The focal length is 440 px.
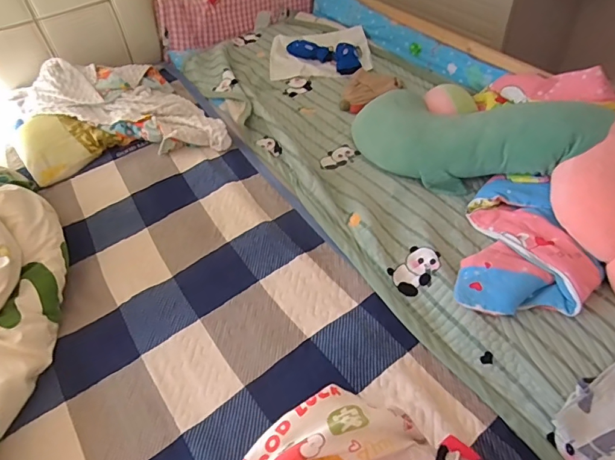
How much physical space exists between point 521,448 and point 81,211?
1161 mm

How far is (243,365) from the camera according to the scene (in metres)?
0.856

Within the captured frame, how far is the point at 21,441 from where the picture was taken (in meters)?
0.781

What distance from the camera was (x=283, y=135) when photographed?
132.1cm

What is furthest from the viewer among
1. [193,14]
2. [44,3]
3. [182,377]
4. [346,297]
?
[193,14]

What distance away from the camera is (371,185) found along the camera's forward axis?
3.907 ft

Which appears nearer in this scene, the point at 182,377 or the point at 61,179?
the point at 182,377

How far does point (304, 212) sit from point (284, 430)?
2.516 feet

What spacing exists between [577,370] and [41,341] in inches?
40.19

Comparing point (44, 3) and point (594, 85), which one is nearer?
point (594, 85)

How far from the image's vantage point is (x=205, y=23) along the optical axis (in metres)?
1.749

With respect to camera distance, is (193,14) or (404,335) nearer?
(404,335)

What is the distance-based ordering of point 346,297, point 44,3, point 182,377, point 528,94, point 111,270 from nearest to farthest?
point 182,377 → point 346,297 → point 111,270 → point 528,94 → point 44,3

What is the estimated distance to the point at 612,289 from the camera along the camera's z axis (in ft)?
2.908

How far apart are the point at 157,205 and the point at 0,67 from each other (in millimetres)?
856

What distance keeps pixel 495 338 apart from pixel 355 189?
51.7 cm

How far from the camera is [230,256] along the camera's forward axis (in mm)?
1044

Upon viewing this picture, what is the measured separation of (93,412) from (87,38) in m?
1.339

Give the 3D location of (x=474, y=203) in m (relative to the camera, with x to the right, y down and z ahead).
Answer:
(0.412, -0.066, 1.087)

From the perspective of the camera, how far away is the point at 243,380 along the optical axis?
83.6cm

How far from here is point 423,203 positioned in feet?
3.671

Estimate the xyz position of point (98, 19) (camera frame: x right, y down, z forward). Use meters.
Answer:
(-0.742, -0.748, 1.565)

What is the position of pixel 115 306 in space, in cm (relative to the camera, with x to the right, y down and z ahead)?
(-42.9, 17.0, 98.4)
